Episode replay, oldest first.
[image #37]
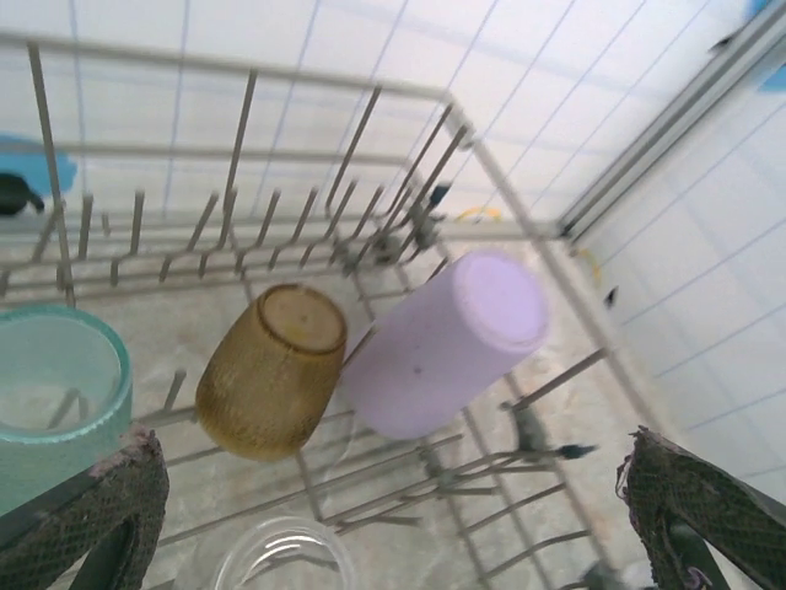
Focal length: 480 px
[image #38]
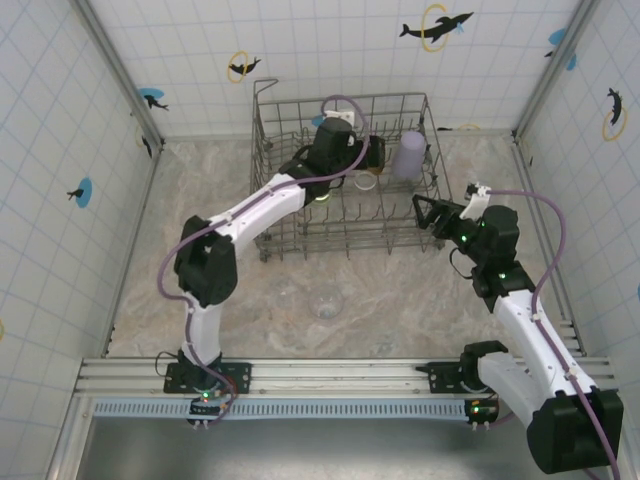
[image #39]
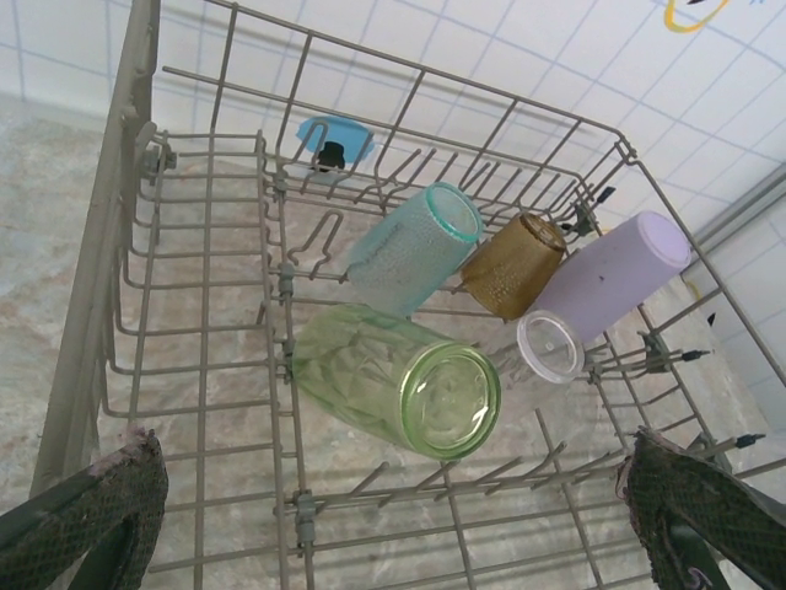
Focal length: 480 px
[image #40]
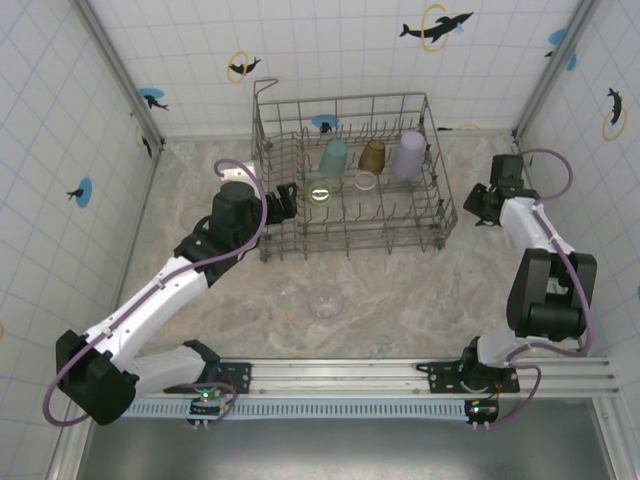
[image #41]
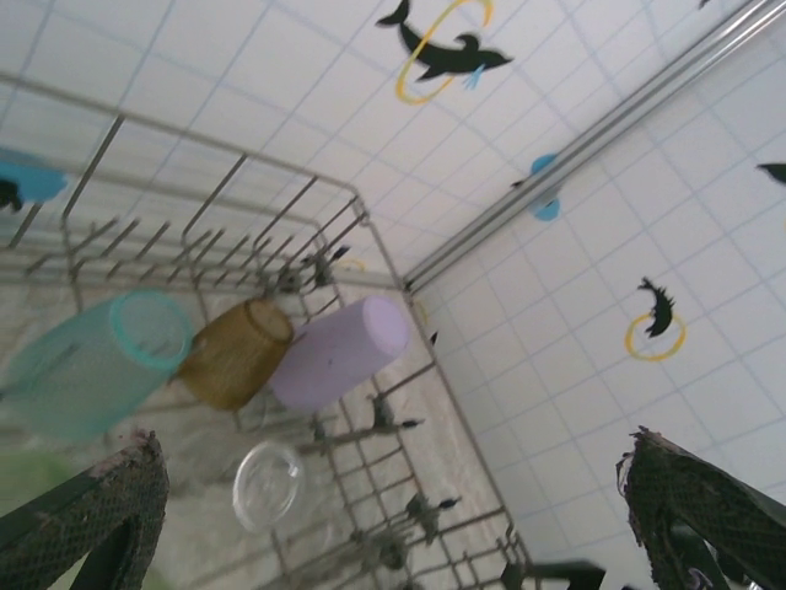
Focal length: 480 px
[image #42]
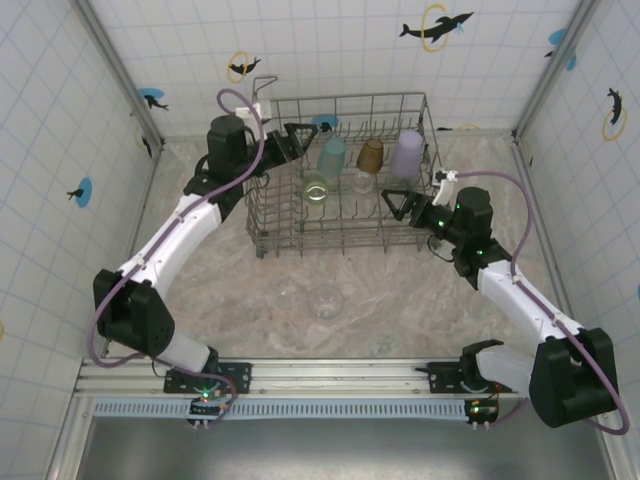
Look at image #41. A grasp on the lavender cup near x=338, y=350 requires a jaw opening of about 7 centimeters.
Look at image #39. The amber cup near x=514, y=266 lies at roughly 42 centimeters from the camera.
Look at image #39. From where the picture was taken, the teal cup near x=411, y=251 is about 36 centimeters away.
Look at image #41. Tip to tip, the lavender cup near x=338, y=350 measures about 15 centimeters.
